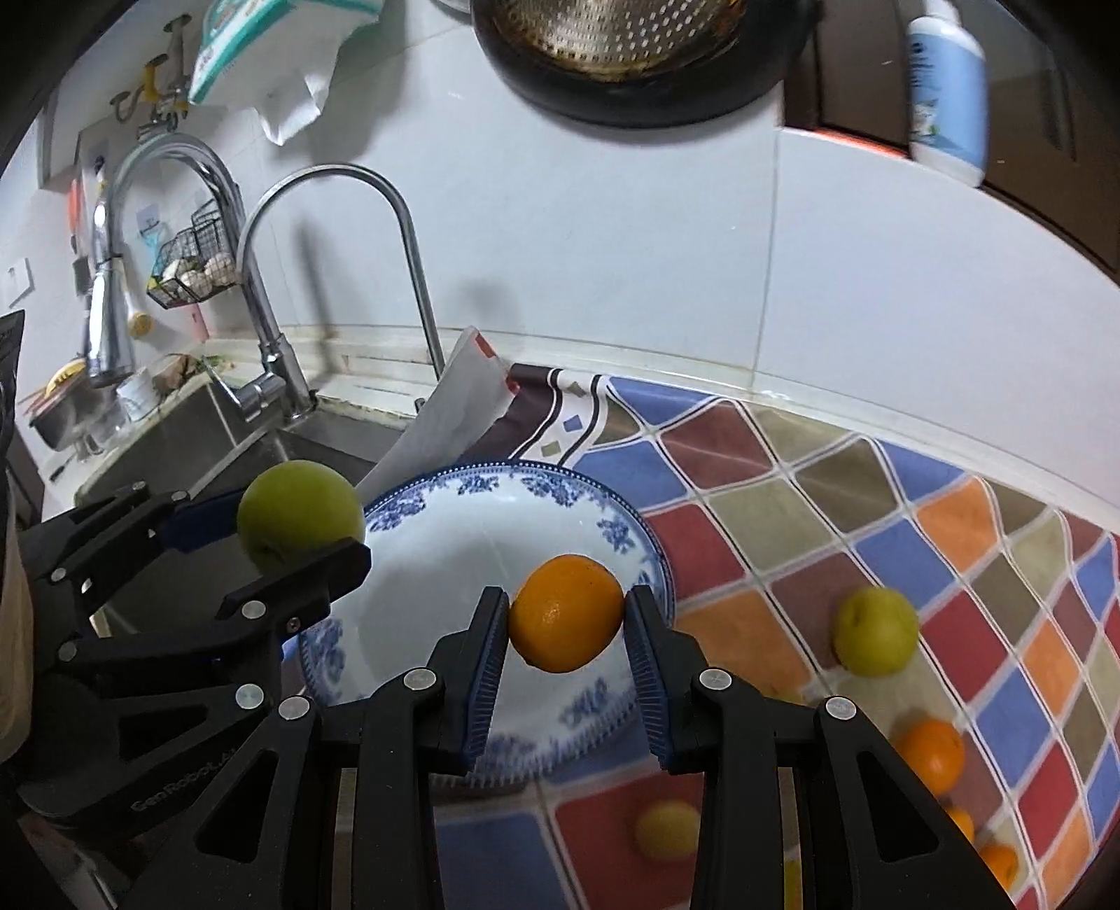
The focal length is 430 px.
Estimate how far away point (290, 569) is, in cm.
10.9
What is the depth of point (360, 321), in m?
0.455
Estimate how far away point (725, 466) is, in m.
0.310
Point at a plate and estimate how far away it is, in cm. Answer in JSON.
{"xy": [453, 532], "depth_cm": 27.7}
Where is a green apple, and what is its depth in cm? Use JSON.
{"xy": [876, 620], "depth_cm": 16.3}
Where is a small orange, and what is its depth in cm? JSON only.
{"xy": [565, 614], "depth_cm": 10.7}
